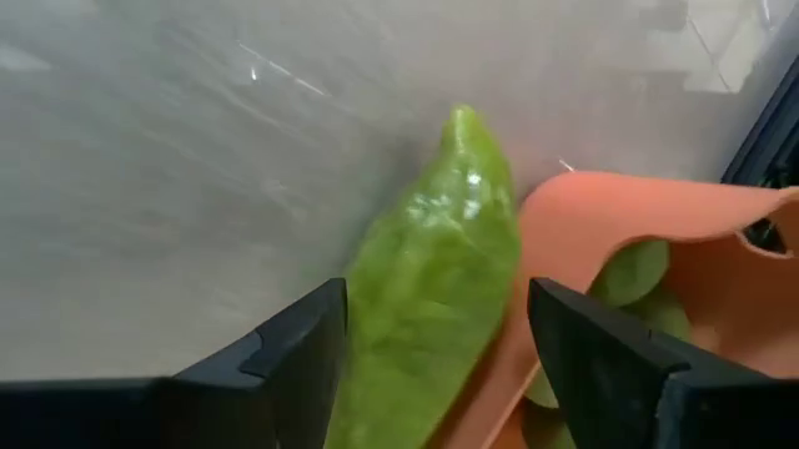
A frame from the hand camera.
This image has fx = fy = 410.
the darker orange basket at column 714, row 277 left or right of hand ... right
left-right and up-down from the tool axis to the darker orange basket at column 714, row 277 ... 13.2 cm right, 3.2 cm down
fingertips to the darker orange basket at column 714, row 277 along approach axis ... 7.0 cm
